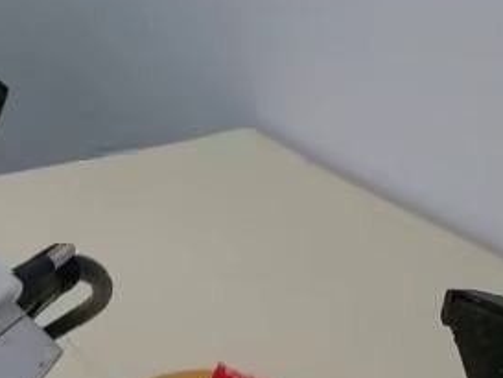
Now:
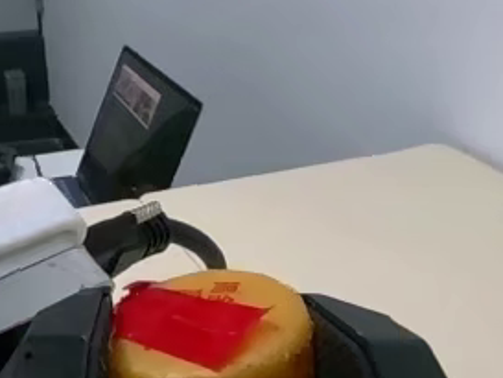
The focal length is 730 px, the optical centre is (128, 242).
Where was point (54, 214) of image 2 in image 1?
moved
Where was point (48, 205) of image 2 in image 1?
moved
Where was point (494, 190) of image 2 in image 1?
[298, 175]
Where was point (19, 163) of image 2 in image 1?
out of view
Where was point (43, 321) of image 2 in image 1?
on the gripper
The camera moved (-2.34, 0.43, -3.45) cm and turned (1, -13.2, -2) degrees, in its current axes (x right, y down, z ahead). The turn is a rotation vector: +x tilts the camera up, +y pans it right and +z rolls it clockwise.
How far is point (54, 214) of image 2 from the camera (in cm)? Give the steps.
In image 1: it moved, so can't triangulate
Depth by eye ≈ 13.1 cm
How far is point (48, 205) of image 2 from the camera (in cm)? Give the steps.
In image 1: it moved, so can't triangulate
Depth by eye ≈ 13.3 cm
